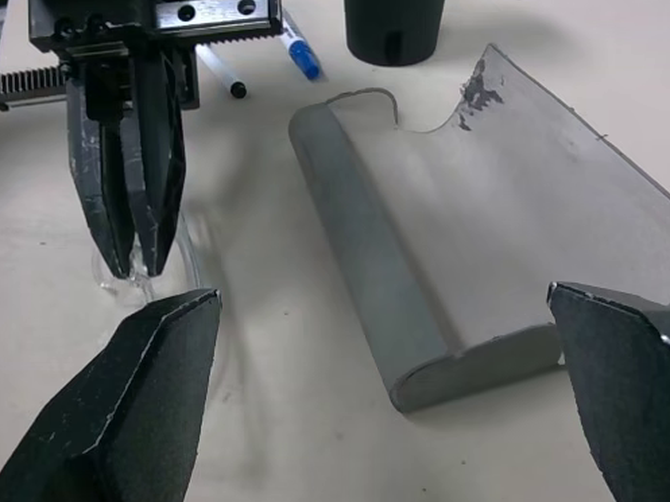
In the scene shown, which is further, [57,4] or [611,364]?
[57,4]

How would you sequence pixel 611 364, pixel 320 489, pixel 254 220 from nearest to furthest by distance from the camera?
1. pixel 611 364
2. pixel 320 489
3. pixel 254 220

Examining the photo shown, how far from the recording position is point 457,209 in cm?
22.5

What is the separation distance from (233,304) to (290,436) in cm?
5.4

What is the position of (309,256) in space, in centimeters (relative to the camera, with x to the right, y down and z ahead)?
(-1.0, 0.2, 20.8)

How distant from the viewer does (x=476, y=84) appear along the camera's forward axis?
252 millimetres

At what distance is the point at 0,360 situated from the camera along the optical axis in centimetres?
17.5

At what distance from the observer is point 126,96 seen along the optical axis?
0.182 m

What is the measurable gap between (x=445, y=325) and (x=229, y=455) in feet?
0.253

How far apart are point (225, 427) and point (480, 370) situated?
7.8 centimetres

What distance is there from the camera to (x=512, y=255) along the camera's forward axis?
206 mm

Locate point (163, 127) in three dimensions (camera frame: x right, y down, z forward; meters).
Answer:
(-0.058, -0.042, 0.176)

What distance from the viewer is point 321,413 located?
162 millimetres

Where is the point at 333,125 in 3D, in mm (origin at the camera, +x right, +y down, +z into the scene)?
(-1, -52, 221)

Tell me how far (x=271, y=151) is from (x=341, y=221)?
0.081 m

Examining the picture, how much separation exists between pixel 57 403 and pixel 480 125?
22.7 centimetres

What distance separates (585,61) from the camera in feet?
1.052

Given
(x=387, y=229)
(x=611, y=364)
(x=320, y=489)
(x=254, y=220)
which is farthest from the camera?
(x=254, y=220)

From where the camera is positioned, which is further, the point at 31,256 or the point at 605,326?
the point at 31,256

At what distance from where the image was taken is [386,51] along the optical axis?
1.012 ft

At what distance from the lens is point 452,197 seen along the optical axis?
23.0 cm

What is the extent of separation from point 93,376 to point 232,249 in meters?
0.144

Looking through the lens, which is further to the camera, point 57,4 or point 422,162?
point 422,162
